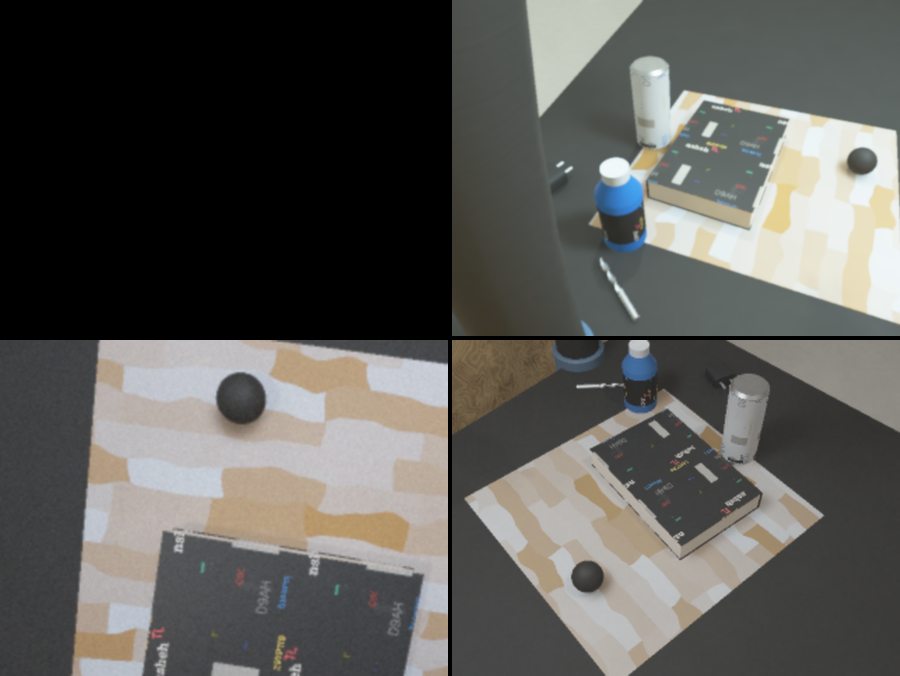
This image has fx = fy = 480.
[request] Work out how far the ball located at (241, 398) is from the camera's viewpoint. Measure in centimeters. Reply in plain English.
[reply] Around 37.0 cm.
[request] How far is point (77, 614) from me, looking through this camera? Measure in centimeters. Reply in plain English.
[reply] Close to 43.5 cm.
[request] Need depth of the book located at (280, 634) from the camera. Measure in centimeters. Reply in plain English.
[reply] I'd estimate 37.5 cm.
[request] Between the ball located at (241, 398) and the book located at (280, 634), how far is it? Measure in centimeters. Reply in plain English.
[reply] 18.7 cm or so.
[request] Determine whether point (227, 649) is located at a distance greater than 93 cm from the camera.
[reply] No
